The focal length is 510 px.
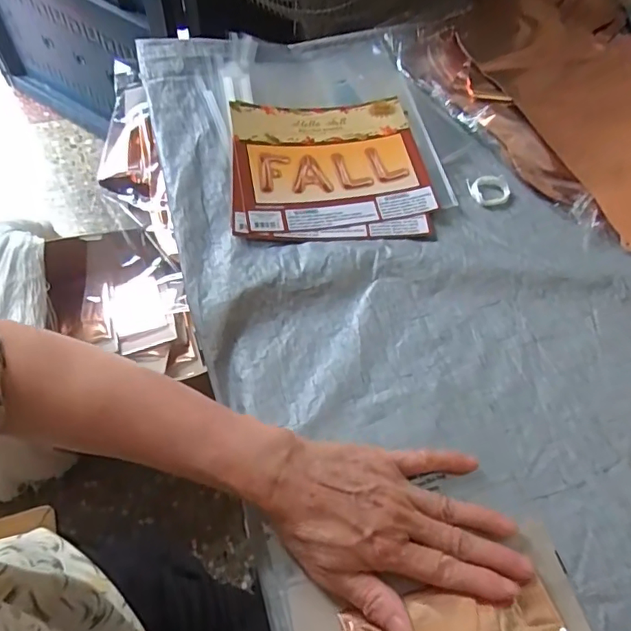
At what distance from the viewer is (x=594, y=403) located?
0.429 meters

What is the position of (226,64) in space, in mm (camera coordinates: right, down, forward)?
(-102, -288, 569)

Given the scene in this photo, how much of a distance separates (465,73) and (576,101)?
5.07 inches

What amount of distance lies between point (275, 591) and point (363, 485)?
0.096 metres

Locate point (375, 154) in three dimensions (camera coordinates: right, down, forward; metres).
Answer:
(0.065, -0.173, 0.537)

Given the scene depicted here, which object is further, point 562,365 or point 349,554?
point 562,365

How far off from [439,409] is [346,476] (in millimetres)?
106

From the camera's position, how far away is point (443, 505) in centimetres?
37.5

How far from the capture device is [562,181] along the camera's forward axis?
1.728 ft

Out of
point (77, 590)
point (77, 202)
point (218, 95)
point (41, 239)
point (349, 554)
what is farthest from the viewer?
point (77, 202)

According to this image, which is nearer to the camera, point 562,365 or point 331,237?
point 562,365

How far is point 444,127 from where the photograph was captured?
0.568m

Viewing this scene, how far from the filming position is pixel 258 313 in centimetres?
45.0

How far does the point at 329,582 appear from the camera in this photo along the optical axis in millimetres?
345

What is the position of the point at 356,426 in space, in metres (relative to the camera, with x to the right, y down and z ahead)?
(0.033, 0.089, 0.415)

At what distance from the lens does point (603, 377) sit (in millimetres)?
441

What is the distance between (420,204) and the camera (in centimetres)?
50.9

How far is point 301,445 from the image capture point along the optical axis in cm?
36.7

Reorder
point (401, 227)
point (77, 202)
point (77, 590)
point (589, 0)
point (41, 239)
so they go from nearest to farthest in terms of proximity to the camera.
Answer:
point (77, 590) < point (401, 227) < point (589, 0) < point (41, 239) < point (77, 202)

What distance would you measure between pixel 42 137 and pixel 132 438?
1.616m

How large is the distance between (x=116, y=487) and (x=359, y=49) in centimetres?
95.5

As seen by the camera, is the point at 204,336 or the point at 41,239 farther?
the point at 41,239
